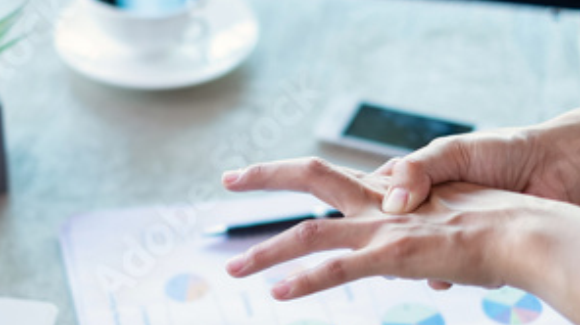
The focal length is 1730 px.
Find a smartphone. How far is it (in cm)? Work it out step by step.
Pixel: (383, 128)
Edges: (318, 122), (473, 130)
Apparent span = √((473 - 318)² + (130 - 122)²) = 155 px
Real span ≈ 10.5 cm
Depth = focal length × real span / apparent span = 1730 × 10.5 / 155 = 117.2 cm
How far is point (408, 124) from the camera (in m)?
1.178
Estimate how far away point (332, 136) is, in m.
1.164
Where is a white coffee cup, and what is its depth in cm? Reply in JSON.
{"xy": [132, 20], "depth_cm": 120.0}
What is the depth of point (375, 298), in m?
1.052
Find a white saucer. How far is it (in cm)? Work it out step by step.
Pixel: (165, 65)
Edges: (61, 57), (257, 40)
Apparent span = √((257 - 61)² + (57 - 40)²) = 197 px
Real span ≈ 14.0 cm
Depth = focal length × real span / apparent span = 1730 × 14.0 / 197 = 122.9 cm
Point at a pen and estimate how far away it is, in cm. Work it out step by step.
Pixel: (267, 226)
Edges: (206, 235), (343, 214)
Apparent span = √((343 - 206)² + (235 - 214)²) = 139 px
Real span ≈ 8.8 cm
Depth = focal length × real span / apparent span = 1730 × 8.8 / 139 = 109.5 cm
